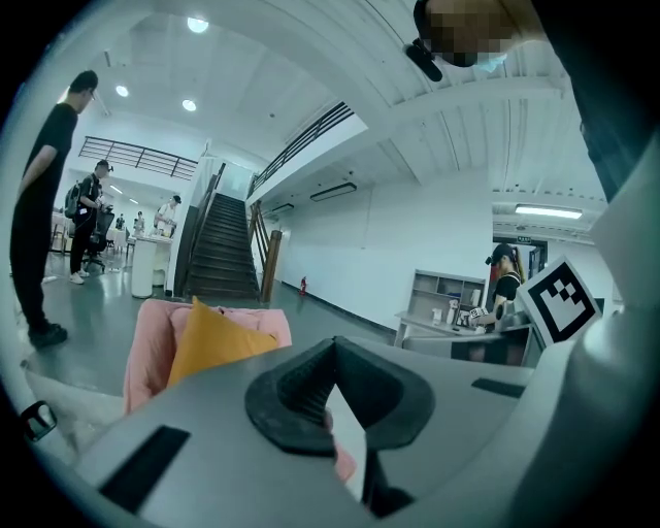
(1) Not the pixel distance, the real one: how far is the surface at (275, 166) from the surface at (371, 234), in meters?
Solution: 3.459 m
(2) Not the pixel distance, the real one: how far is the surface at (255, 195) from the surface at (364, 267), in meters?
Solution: 4.108 m
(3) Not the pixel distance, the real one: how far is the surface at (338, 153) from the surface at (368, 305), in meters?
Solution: 2.401 m
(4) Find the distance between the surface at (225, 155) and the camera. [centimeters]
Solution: 539.9 cm
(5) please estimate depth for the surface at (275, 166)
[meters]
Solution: 3.931 m
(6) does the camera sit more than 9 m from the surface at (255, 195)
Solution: no
